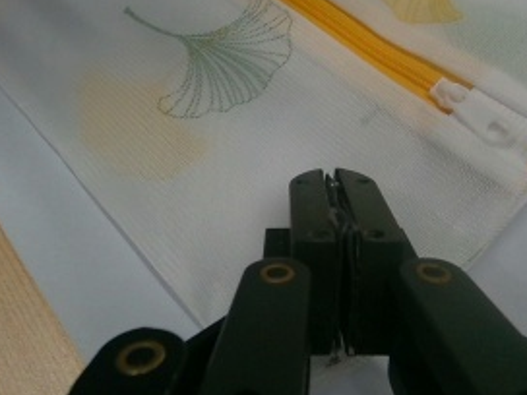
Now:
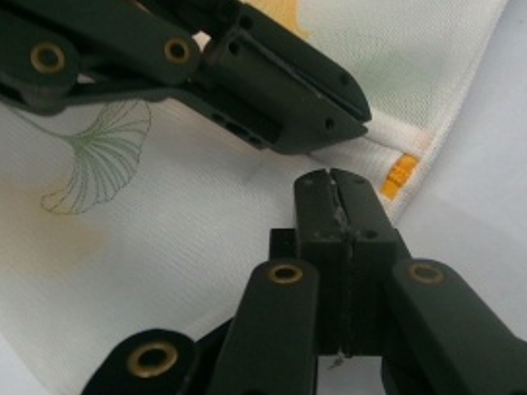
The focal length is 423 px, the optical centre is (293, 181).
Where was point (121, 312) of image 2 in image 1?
[219, 228]
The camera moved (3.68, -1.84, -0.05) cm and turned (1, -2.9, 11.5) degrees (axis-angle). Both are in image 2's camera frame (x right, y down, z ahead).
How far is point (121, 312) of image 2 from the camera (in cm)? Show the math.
In image 1: (219, 228)
Lens distortion: small
Corrected for the turn = (219, 228) rotated by (-1, 2.9, -11.5) degrees = (252, 247)
Shift in x = 252 - 121 = 131 px
Pixels from centre = 252 - 293 = -41 px
Depth = (focal length * move right - pixels from centre * move ahead) / shift = (423 * 3.68 - (-41) * (-0.05)) / 131 = (1556.64 - 2.05) / 131 = 1554.59 / 131 = 11.9 cm
